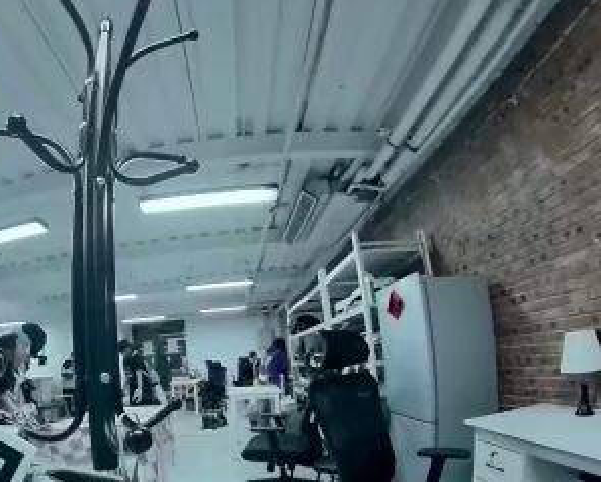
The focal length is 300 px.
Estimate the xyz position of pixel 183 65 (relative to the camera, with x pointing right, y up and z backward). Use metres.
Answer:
(-0.642, 1.140, -1.837)

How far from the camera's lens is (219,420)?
3.98m

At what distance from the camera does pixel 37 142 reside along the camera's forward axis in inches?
10.64

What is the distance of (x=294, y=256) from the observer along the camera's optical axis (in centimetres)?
461.5

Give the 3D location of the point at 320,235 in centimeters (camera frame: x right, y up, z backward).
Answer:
(25.2, 6.4, -406.7)

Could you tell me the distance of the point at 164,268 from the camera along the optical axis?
4027mm

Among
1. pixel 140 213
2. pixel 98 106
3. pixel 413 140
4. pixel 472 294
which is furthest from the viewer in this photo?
pixel 140 213

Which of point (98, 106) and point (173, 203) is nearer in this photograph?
point (98, 106)

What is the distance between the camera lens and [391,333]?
2064mm

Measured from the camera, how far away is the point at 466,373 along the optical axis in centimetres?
173.3

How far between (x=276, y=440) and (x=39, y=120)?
2.86m

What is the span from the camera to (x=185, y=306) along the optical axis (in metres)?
4.15

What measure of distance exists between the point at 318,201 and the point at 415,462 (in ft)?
7.95

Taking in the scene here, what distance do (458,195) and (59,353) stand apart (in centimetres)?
477.1

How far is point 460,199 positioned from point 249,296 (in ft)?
10.06

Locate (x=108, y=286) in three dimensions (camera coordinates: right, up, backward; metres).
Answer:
(-0.217, -0.043, -0.304)

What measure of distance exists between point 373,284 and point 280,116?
146.2cm

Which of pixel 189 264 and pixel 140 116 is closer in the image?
pixel 140 116

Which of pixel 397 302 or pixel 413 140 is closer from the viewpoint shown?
pixel 397 302

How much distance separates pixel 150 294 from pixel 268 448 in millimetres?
3002

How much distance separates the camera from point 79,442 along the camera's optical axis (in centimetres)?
108.1

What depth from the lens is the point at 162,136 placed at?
92.10 inches

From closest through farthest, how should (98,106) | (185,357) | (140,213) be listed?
(98,106)
(140,213)
(185,357)
